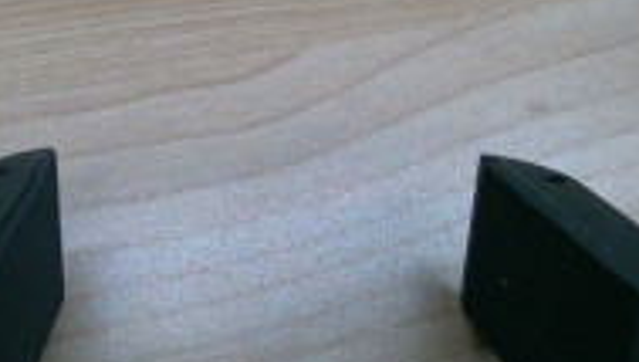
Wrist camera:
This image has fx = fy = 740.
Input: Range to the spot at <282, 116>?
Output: 13 cm.
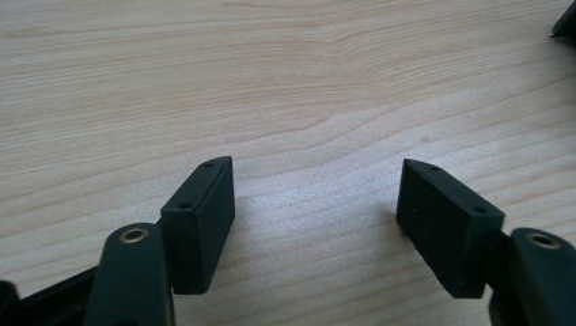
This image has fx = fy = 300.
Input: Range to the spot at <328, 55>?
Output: 15 cm.
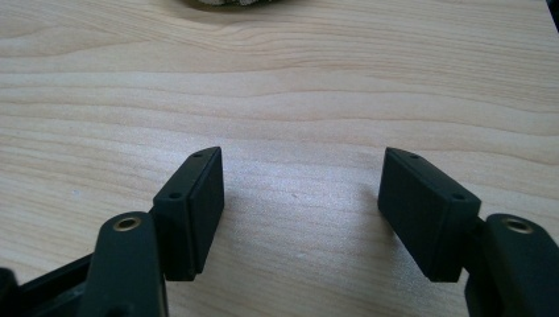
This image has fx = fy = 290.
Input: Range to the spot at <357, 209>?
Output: 11 cm.
